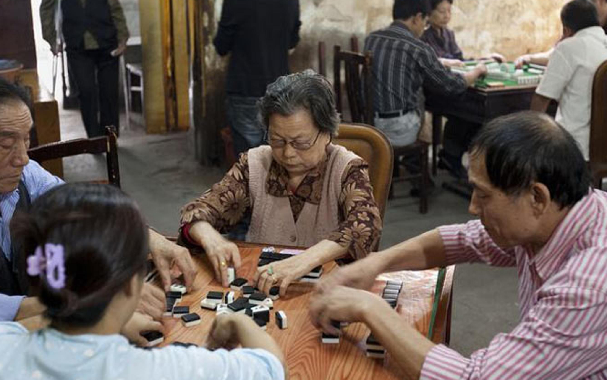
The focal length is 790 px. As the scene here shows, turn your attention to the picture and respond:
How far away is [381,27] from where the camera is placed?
255 inches

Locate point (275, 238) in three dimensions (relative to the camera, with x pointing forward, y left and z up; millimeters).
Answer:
(2690, 96, -166)

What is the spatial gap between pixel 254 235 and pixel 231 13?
2.51 meters

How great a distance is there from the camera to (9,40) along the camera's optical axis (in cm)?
550

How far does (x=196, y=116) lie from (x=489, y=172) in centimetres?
460

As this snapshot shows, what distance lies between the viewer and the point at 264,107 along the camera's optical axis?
2.52 metres

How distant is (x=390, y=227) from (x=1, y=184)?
3.20 metres

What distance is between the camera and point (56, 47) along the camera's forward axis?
6.34 m

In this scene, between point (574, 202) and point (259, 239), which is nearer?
point (574, 202)

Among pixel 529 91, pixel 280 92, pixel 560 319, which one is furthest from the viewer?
pixel 529 91

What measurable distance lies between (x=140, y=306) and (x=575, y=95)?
3419mm

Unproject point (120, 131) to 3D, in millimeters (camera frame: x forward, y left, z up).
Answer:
(7178, 1669, 531)

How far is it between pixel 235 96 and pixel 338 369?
140 inches

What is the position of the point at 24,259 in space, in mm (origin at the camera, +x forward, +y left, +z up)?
(1312, 466, -116)

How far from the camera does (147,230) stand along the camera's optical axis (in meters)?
1.35

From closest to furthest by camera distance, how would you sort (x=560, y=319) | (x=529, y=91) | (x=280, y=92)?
(x=560, y=319)
(x=280, y=92)
(x=529, y=91)

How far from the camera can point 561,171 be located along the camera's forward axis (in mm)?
1644

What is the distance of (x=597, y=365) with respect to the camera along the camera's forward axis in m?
1.59

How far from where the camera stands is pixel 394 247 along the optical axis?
87.7 inches

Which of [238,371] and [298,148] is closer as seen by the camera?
[238,371]

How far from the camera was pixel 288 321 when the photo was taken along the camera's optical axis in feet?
6.41

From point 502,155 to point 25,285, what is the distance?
133 centimetres

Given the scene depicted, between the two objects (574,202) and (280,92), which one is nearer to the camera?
(574,202)
